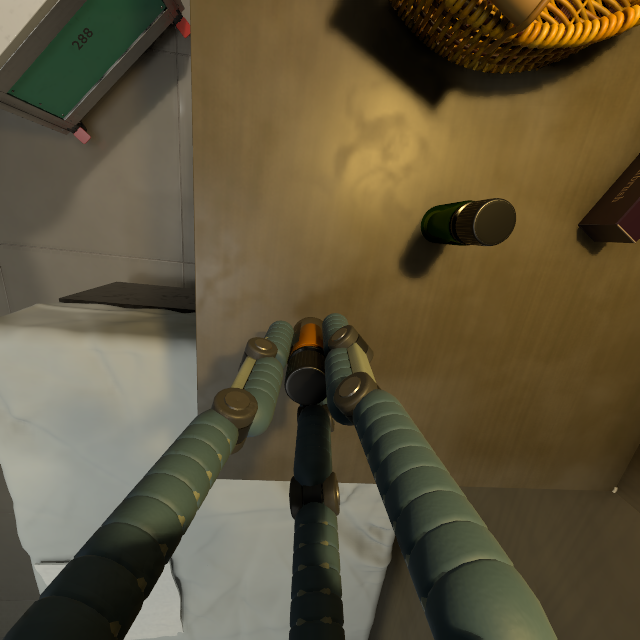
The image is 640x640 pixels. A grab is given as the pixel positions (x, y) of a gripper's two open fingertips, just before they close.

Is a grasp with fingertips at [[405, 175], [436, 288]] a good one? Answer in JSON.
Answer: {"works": false, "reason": "slips"}

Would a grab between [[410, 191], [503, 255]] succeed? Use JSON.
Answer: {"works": true}

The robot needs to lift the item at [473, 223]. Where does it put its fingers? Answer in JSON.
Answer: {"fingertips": [[455, 262], [464, 180]]}

